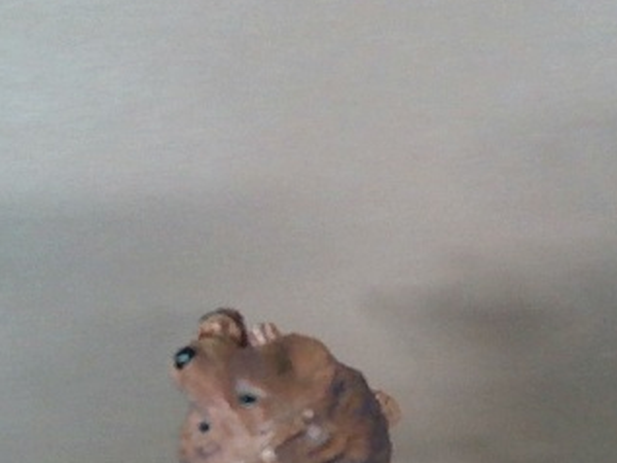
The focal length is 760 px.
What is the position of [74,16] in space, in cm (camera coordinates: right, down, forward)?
(-6.9, -6.4, 23.6)

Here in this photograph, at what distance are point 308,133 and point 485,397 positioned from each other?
9.9 centimetres

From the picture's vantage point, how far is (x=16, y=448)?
264mm

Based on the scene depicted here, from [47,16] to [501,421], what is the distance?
18.7 centimetres

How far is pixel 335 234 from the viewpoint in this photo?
9.19 inches

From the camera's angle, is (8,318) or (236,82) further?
(8,318)

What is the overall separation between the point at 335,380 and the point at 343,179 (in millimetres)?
112

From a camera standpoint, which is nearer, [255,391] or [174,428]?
[255,391]

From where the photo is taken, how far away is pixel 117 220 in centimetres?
24.5

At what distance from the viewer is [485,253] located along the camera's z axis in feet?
0.743

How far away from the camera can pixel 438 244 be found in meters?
0.228

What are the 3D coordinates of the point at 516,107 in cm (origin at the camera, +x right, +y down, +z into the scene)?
(6.1, -3.6, 21.8)

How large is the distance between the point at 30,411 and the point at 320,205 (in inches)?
4.90

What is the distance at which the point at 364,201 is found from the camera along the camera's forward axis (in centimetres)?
23.0

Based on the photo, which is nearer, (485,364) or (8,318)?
(485,364)

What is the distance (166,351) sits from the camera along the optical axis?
9.80 inches

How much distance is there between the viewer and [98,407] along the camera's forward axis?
0.256m

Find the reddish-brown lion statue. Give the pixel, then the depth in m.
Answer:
(287,450), 0.115 m
